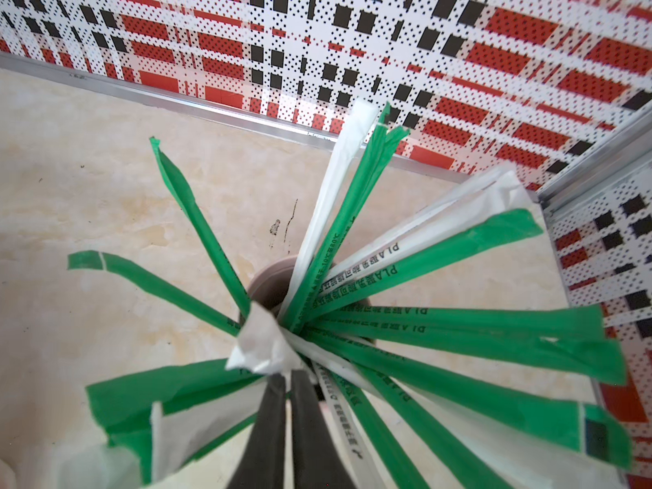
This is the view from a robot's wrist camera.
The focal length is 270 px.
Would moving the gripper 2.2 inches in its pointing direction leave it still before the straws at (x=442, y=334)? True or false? false
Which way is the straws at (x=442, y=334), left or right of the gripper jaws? right
